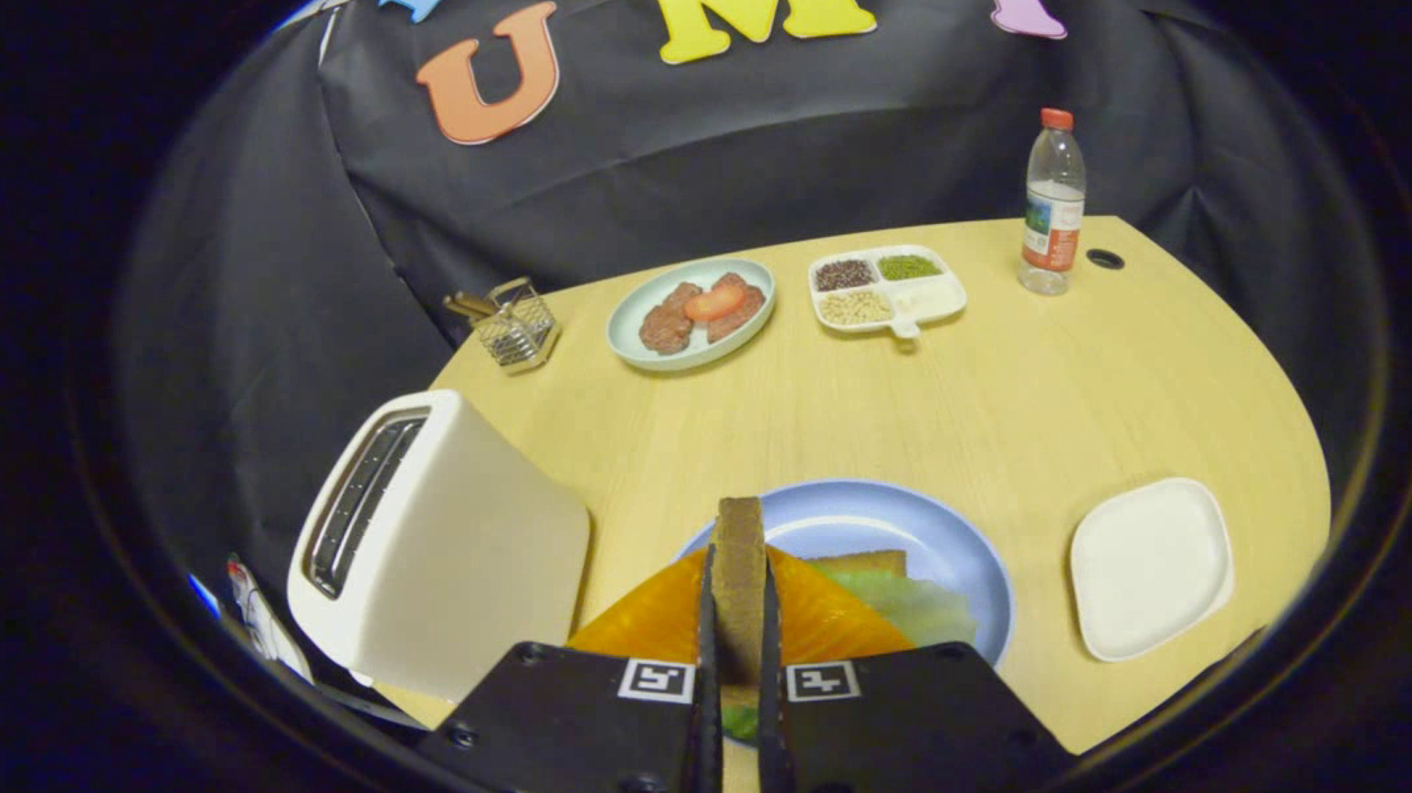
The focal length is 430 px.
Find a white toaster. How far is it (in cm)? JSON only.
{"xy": [435, 569], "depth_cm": 13.9}
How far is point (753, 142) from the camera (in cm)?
60.5
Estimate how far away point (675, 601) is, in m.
0.102
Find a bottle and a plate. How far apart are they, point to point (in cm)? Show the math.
Bottle: pixel (1056, 161), depth ≈ 28.5 cm
Plate: pixel (699, 273), depth ≈ 55.1 cm
Offset across the image ≈ 37.9 cm
Depth offset = 55.1 - 28.5 = 26.6 cm
Distance = √(offset across the image² + depth offset²) = √(37.9² + 26.6²) = 46.3 cm
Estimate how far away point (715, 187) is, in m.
0.660
